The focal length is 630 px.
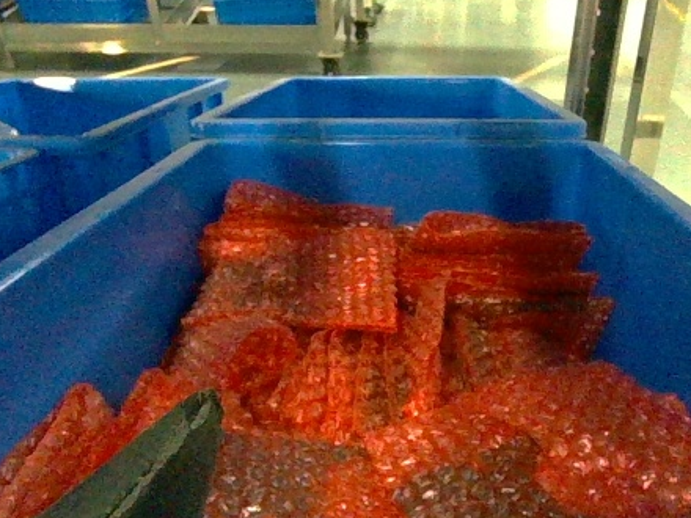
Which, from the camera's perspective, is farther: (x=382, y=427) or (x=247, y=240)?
(x=247, y=240)

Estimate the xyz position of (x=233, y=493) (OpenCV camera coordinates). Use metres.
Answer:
(-0.042, 0.090, 0.245)

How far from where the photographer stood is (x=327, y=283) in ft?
1.404

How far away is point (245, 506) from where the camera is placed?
0.786ft

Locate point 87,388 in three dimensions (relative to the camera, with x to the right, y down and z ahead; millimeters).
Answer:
(-121, 61, 312)

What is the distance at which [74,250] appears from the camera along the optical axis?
33.1 centimetres

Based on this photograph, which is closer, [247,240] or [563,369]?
[563,369]

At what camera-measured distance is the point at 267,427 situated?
0.306 m

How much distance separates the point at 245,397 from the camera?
333 millimetres

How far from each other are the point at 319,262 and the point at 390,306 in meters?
0.074

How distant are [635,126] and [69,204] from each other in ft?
2.104

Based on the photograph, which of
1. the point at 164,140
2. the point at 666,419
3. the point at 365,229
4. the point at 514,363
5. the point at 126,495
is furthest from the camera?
the point at 164,140

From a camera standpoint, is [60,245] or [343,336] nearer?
[60,245]

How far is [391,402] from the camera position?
1.096 ft

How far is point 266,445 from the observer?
0.907ft

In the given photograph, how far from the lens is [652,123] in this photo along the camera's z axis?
76.0 centimetres

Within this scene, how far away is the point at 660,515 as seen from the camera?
0.226 meters

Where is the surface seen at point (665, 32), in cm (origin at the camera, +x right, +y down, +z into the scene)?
(37.9, -27.1, 71.7)

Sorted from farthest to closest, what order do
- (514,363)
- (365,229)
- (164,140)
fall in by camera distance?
(164,140)
(365,229)
(514,363)

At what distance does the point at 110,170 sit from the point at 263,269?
25.0cm

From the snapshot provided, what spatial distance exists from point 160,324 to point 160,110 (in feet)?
1.279

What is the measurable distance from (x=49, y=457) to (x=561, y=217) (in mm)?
435

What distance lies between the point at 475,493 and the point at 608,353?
0.739 ft
